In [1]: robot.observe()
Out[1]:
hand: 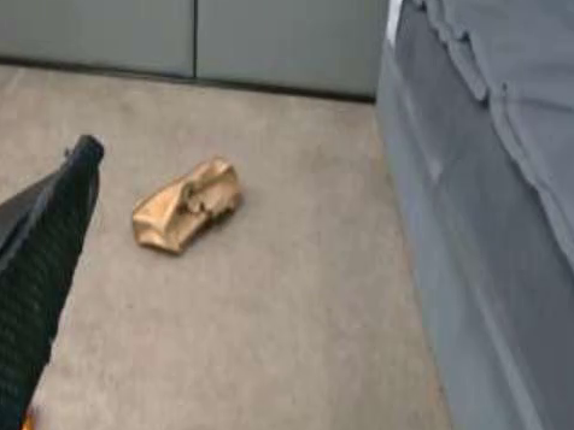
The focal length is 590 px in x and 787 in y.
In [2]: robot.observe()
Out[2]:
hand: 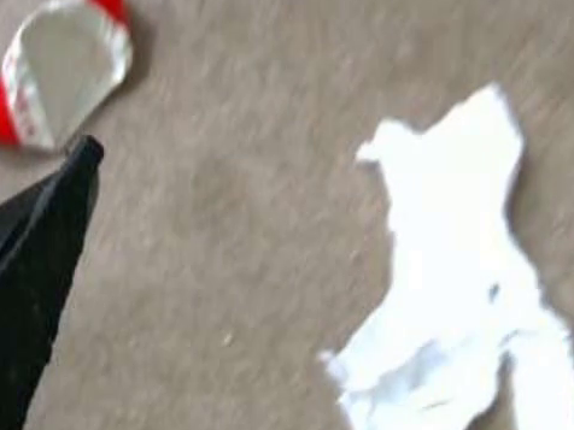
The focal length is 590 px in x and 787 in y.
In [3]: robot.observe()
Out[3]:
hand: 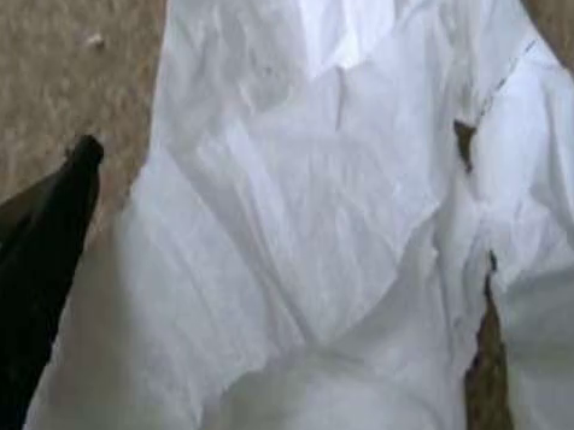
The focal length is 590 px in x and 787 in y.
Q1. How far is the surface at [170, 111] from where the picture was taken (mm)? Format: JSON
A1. {"answer_mm": 119}

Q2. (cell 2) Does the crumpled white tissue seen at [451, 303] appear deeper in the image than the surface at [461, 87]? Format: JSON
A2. {"answer": false}

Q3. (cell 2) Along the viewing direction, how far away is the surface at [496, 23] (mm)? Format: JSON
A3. {"answer_mm": 462}

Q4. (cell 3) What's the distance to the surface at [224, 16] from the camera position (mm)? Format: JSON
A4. {"answer_mm": 125}

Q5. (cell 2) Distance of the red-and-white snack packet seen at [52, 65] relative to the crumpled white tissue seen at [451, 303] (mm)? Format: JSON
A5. {"answer_mm": 334}

